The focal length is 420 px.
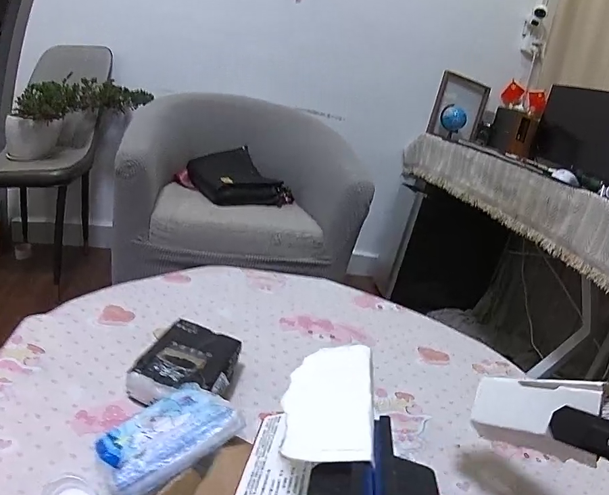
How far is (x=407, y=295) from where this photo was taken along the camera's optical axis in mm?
1638

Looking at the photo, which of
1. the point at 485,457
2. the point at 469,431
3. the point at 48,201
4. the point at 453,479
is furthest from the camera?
the point at 48,201

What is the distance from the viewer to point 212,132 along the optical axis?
1.442 metres

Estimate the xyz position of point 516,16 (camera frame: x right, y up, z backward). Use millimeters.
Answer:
(896, 1120, -1523)

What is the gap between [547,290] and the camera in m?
1.359

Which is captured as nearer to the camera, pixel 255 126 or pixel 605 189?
pixel 605 189

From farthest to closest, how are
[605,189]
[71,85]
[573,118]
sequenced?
[573,118] → [71,85] → [605,189]

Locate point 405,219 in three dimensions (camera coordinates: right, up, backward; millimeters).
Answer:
(391, 115, -1602)

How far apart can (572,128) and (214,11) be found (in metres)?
1.441

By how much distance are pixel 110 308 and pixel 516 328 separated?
1.551m

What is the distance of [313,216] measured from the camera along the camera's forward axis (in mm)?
1242

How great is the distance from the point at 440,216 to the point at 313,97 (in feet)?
2.242

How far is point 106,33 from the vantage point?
1.332 m

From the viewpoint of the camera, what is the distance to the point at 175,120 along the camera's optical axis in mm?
1283

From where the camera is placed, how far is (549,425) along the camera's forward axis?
0.162 m

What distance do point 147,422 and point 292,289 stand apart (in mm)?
253

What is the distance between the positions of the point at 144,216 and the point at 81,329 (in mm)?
774

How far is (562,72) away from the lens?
57.32 inches

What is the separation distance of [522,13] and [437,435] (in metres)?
1.980

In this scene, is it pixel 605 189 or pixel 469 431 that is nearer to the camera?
pixel 469 431

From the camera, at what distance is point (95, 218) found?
62.30 inches

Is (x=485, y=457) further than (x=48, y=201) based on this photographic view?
No

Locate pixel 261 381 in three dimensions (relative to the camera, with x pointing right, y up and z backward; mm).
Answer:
(-32, -92, -280)
